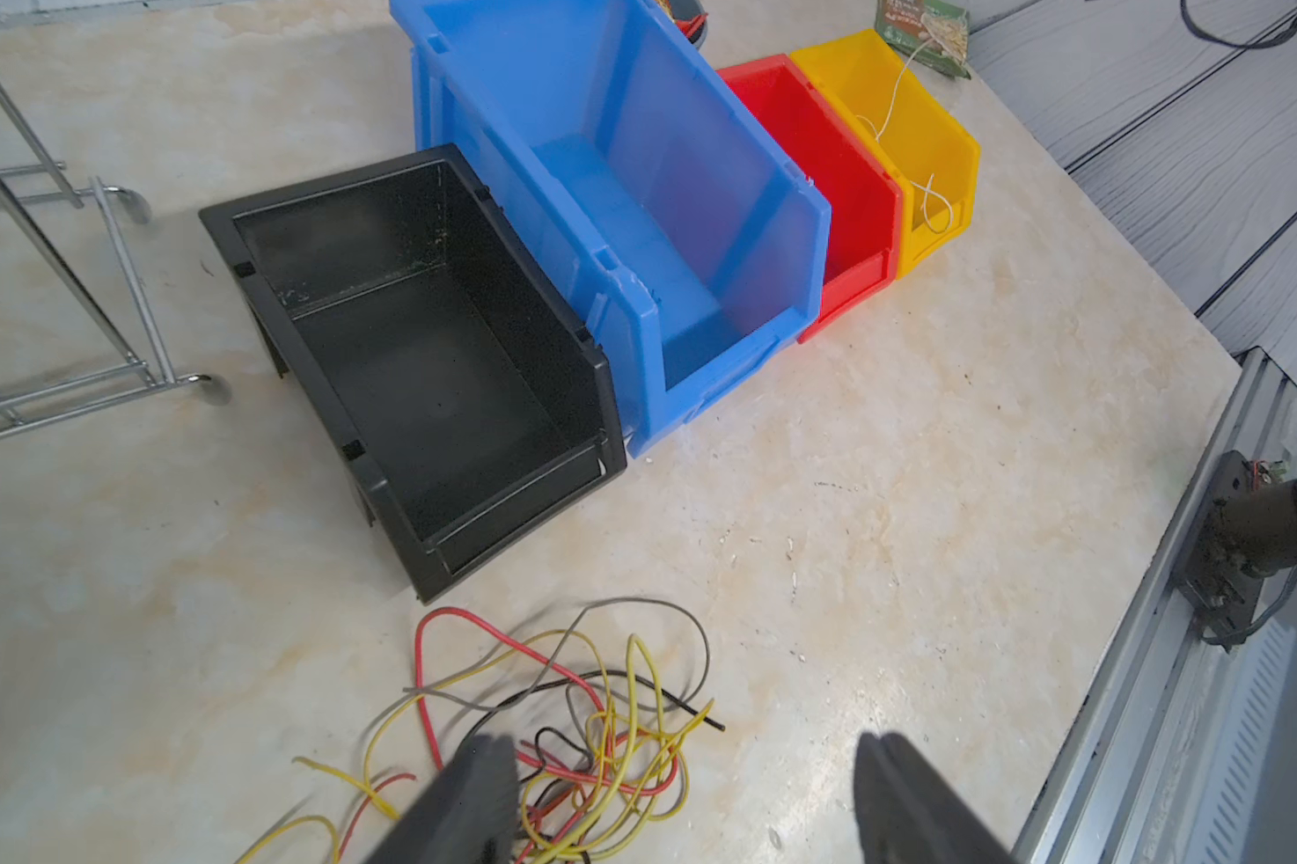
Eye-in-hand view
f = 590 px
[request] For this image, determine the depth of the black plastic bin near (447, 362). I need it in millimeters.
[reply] 333 millimeters.
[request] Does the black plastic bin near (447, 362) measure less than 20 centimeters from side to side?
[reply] Yes.
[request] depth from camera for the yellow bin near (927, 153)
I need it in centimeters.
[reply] 50.3 centimeters.
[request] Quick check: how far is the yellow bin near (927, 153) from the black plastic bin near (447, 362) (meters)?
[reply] 0.425 meters.
